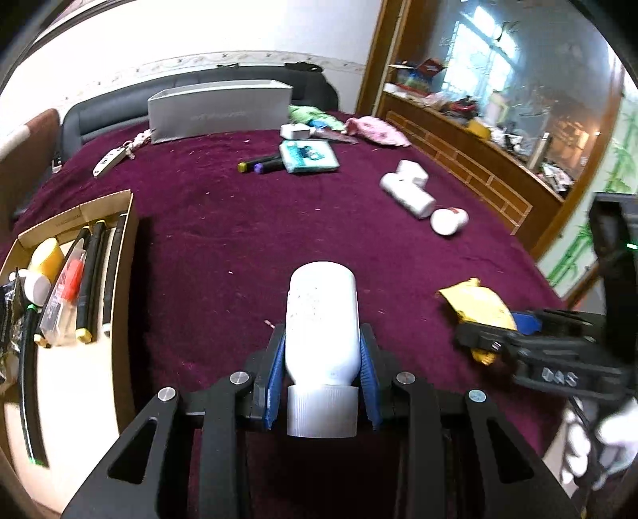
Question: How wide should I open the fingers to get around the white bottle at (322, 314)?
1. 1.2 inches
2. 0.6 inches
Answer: 1.

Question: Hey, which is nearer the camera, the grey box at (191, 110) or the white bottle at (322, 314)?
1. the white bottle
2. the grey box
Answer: 1.

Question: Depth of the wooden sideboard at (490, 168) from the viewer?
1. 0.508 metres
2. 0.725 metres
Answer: 2.

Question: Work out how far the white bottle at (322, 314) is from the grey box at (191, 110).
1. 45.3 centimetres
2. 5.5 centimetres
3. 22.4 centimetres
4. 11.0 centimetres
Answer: 1.

